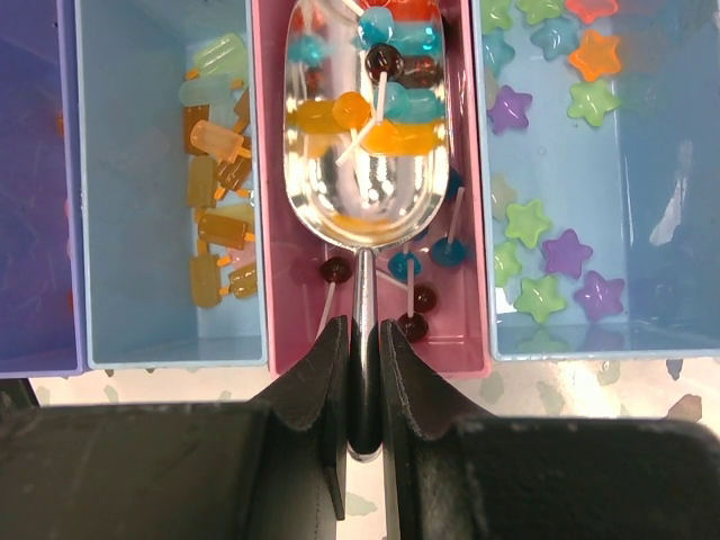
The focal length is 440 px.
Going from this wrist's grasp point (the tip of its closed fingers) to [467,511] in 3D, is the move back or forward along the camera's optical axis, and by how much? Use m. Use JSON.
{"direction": "back", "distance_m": 0.111}

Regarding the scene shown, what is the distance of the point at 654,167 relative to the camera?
16.6 centimetres

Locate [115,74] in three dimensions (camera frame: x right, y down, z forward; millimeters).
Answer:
(-108, -86, 187)

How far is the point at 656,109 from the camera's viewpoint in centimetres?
16.3

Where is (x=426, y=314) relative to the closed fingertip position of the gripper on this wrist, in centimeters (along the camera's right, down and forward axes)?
(2.8, -0.1, 5.3)

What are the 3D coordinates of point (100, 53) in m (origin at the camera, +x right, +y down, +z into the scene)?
(-0.110, -0.092, 0.179)

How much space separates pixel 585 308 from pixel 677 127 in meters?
0.08

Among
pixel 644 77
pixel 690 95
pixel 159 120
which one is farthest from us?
pixel 159 120

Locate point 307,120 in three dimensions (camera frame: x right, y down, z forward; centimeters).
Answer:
(-2.1, -5.3, 15.1)

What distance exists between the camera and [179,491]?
31 millimetres

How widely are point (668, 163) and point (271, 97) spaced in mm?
144

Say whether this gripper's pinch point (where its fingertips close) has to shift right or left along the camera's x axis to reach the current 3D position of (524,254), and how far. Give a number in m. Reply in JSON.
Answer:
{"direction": "right", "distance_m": 0.071}

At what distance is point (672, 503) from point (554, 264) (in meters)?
0.18

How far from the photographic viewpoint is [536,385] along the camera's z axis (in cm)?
20.2

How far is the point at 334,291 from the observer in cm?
20.5

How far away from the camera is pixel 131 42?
0.640 feet

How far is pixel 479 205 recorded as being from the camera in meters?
0.14

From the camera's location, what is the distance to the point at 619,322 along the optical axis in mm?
191

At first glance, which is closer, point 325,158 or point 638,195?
point 325,158

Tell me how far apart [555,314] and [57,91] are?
0.28m

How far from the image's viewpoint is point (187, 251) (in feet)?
0.75

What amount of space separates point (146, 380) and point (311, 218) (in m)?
0.15

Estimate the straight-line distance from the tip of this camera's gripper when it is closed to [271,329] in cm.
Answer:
3.2

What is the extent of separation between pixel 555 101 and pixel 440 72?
75 millimetres

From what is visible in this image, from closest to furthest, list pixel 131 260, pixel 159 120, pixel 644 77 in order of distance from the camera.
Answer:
pixel 644 77, pixel 131 260, pixel 159 120

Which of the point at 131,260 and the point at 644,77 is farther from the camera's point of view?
the point at 131,260

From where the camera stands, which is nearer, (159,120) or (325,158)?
(325,158)
